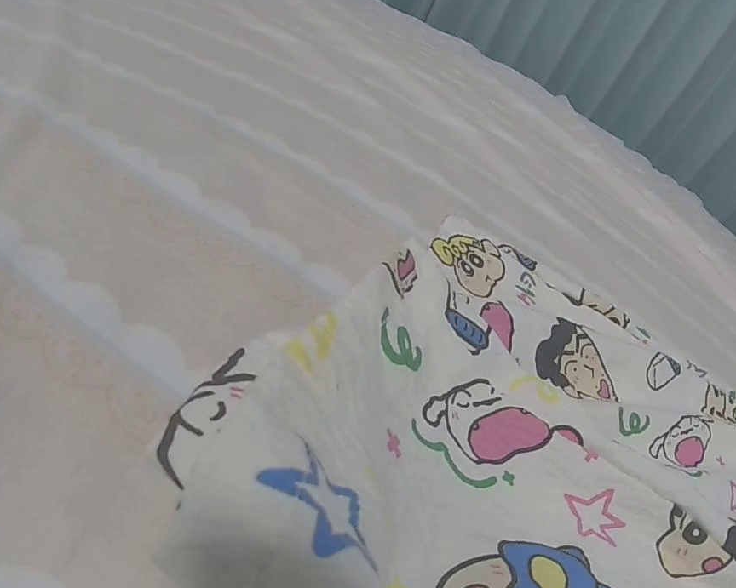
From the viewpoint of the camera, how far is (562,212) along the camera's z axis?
0.38m

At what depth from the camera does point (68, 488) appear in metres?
0.09

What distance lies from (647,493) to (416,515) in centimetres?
10.4

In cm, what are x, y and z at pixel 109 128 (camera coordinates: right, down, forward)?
(-13.7, -9.5, 21.8)

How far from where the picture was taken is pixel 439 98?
488mm

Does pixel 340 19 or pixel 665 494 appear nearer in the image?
pixel 665 494

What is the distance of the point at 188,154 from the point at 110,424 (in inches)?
6.31

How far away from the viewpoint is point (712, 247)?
2.110ft

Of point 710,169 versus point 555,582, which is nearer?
point 555,582

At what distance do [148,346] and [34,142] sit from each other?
5.80 inches

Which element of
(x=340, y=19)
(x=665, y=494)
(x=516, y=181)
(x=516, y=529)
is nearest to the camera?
(x=516, y=529)

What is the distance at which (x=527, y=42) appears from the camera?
1.24 metres

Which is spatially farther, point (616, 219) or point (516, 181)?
point (616, 219)

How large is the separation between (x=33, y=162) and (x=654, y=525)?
307 millimetres

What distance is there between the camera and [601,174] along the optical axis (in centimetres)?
57.6

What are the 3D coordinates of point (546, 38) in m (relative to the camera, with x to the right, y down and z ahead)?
(0.520, -0.776, 1.215)

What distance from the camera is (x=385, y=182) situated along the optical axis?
275 mm

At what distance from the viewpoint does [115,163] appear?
197 mm

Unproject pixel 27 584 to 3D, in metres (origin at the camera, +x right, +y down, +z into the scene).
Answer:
(-0.078, 0.061, 0.069)

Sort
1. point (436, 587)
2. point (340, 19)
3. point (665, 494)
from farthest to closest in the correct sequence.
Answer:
point (340, 19)
point (665, 494)
point (436, 587)

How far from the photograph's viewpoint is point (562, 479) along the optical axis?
136 millimetres

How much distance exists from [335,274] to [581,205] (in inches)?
13.06

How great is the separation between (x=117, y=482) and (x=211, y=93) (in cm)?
27.4
